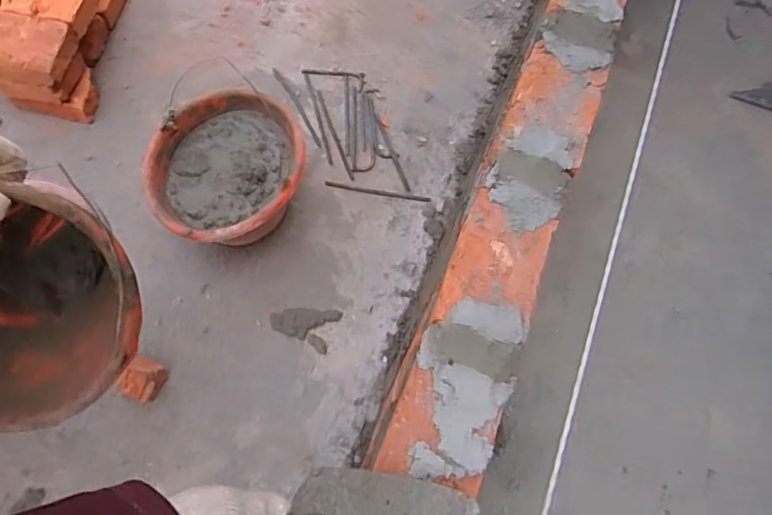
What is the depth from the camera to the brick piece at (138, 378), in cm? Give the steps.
Edges: (154, 360), (130, 399)
Actual span parallel to the image plane: about 6.9 cm
Apparent span = sqrt((154 - 130)^2 + (399 - 360)^2) = 46 px
Focal length: about 560 px
Distance from the camera = focal length * actual span / apparent span = 560 * 6.9 / 46 = 84.0 cm
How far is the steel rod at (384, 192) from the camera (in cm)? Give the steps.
Edges: (325, 184), (430, 200)
Actual span parallel to the image plane: about 19.0 cm
Apparent span = sqrt((430 - 325)^2 + (200 - 184)^2) = 106 px
Distance from the camera = focal length * actual span / apparent span = 560 * 19.0 / 106 = 100.4 cm
